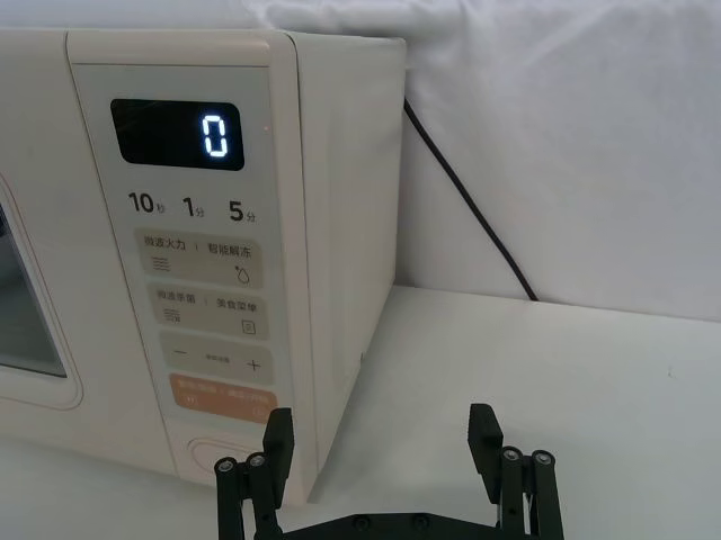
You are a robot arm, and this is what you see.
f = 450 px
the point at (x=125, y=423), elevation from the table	56 millimeters
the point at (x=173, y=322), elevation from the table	134 millimeters
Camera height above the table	248 millimeters
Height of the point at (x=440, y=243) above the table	59 millimeters
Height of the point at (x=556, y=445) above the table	0 millimeters
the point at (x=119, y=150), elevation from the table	213 millimeters
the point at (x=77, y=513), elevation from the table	0 millimeters
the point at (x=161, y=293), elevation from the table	149 millimeters
